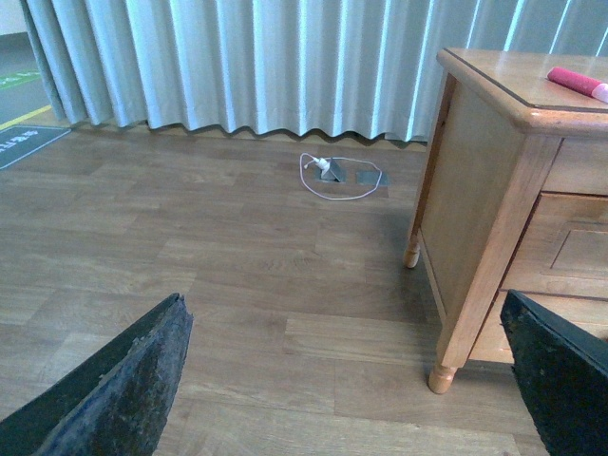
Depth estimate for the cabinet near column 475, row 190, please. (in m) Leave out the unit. 0.536
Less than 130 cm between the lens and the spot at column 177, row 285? Yes
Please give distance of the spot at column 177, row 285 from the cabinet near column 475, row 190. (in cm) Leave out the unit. 70.3
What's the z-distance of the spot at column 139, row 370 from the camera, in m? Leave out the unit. 0.074
